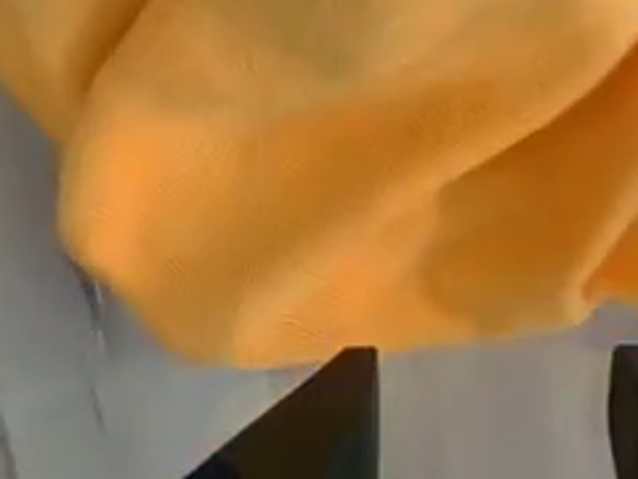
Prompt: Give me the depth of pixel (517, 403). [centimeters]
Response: The camera is 27.7 cm from pixel (517, 403).

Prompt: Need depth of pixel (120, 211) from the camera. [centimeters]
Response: It's 23.5 cm away.

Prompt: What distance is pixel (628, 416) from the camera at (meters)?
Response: It's roughly 0.097 m from the lens.

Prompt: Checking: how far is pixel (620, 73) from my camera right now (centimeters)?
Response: I'd estimate 20.8 cm.

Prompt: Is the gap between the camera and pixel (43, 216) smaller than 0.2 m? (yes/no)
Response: no

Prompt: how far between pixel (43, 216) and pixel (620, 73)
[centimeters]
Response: They're about 18.0 cm apart.

